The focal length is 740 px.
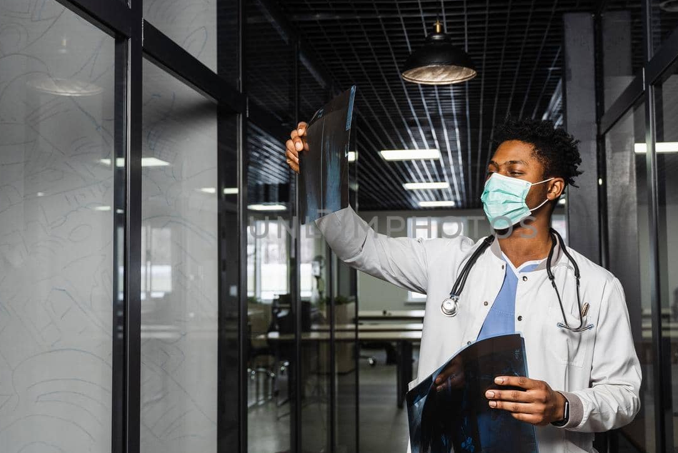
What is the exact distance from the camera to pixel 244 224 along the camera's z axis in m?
3.09

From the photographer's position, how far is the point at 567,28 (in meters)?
3.94

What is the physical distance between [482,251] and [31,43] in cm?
126

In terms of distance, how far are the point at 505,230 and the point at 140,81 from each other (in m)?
1.11

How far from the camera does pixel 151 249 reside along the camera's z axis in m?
2.27

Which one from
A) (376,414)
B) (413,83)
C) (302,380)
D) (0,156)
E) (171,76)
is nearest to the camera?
(0,156)

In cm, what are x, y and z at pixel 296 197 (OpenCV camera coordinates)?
(-22, -15, 393)

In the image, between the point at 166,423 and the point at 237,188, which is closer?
the point at 166,423

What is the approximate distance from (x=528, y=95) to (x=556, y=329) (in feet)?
13.9

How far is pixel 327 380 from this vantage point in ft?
15.8

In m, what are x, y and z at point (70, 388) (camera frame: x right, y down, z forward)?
(-0.65, 0.39, 1.83)

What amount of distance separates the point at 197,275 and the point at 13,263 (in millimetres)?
1068

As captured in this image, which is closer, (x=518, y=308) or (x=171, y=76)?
(x=518, y=308)

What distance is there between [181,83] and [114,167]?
0.63 m

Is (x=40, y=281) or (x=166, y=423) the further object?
(x=166, y=423)

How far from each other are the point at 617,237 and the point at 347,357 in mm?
2762

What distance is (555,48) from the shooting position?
465cm

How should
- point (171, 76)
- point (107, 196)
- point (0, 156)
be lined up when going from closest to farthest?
point (0, 156) < point (107, 196) < point (171, 76)

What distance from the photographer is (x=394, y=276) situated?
85.4 inches

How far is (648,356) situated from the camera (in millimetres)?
2649

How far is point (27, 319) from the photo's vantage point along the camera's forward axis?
5.54 feet

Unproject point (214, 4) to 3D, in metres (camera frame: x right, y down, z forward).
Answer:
(-0.47, -0.83, 2.81)

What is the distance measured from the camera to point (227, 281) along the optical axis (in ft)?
9.56
